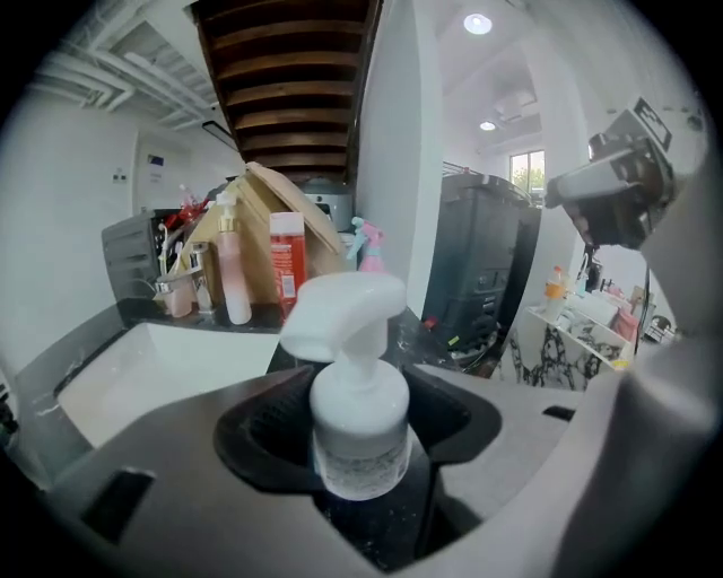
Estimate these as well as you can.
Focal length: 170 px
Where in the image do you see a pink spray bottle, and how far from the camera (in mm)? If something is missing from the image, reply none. column 372, row 248, 328 mm
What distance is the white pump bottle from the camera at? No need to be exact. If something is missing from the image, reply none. 64 mm
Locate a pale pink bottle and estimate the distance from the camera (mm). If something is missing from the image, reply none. column 234, row 277, 293 mm
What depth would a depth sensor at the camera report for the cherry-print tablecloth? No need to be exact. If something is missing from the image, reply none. none
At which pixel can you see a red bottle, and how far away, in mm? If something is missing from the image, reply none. column 287, row 262, 269 mm
